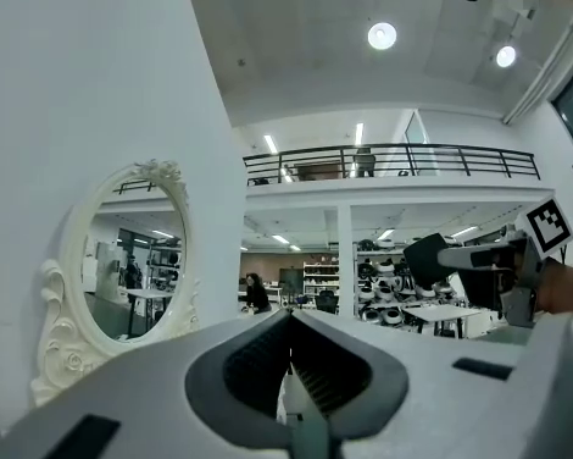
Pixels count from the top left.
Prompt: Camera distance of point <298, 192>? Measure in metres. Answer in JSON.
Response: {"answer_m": 3.25}

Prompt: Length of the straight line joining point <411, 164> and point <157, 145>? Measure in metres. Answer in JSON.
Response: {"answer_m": 3.96}

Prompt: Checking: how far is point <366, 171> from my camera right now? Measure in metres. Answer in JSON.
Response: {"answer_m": 3.42}

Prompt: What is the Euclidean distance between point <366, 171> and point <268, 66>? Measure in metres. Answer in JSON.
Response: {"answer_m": 3.16}

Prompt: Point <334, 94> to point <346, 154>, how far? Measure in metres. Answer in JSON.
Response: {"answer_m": 1.60}

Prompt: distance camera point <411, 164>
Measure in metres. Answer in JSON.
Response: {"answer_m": 3.07}

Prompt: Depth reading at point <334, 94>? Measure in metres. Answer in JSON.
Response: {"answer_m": 3.58}

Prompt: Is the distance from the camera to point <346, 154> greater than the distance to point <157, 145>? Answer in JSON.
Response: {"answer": true}

